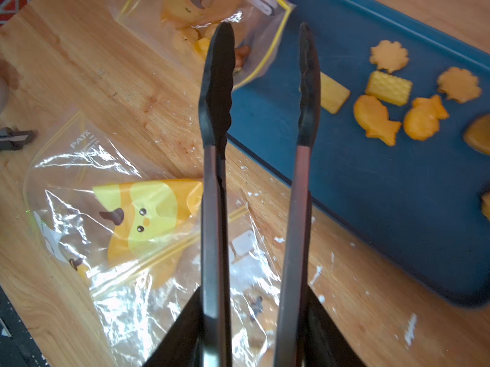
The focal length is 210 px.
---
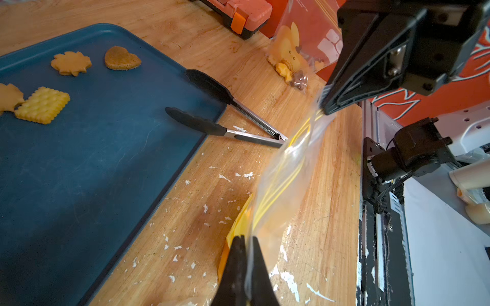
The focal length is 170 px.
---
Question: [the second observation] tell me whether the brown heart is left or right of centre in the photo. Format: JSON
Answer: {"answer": "left"}

